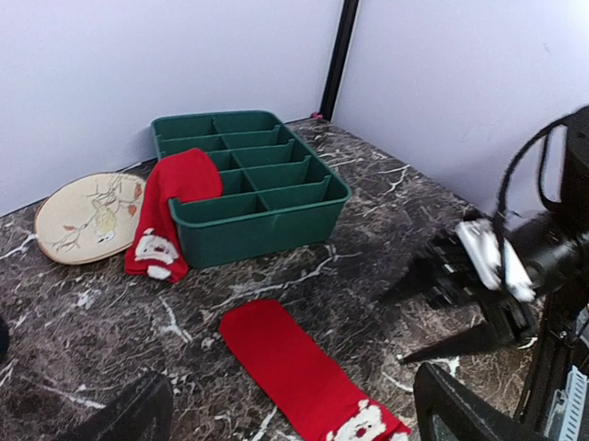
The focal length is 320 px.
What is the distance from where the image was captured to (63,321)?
28.6cm

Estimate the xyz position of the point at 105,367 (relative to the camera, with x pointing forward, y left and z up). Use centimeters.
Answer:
(26.2, 18.5, -14.8)

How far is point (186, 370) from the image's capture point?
11.06 inches

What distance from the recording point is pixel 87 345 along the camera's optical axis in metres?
0.274

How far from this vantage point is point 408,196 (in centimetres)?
60.4

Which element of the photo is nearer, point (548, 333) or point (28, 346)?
point (28, 346)

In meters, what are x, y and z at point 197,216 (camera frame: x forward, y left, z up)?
(0.383, 0.111, 0.007)

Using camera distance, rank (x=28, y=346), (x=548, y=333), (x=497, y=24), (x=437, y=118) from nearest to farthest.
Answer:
1. (x=28, y=346)
2. (x=548, y=333)
3. (x=497, y=24)
4. (x=437, y=118)

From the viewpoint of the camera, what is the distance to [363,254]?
0.451 metres

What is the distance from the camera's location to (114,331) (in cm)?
29.6

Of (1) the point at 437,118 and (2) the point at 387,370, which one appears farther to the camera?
(1) the point at 437,118

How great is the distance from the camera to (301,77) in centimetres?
77.1

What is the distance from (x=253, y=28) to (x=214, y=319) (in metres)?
0.575

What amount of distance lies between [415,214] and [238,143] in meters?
0.348

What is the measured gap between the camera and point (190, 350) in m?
0.300

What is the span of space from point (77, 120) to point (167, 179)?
24.6 centimetres

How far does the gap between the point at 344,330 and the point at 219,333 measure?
14.3 cm

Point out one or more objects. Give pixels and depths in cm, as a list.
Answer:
- draped sock [158,204]: 36.9 cm
- tray [276,197]: 42.9 cm
- flat sock [293,366]: 30.1 cm
